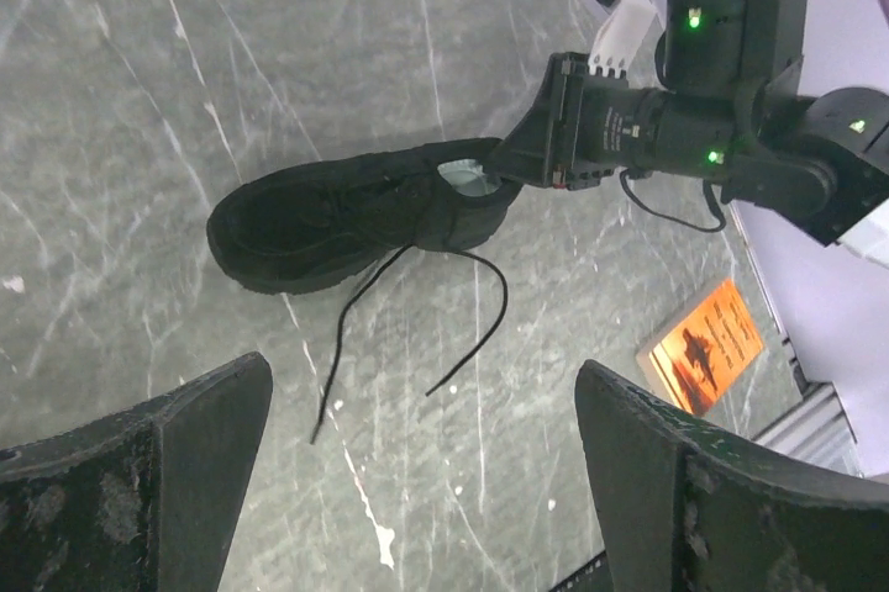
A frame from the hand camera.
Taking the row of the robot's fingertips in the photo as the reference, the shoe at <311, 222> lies above it.
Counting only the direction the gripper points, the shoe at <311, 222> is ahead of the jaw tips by 0.239 meters.
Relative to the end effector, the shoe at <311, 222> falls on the left.
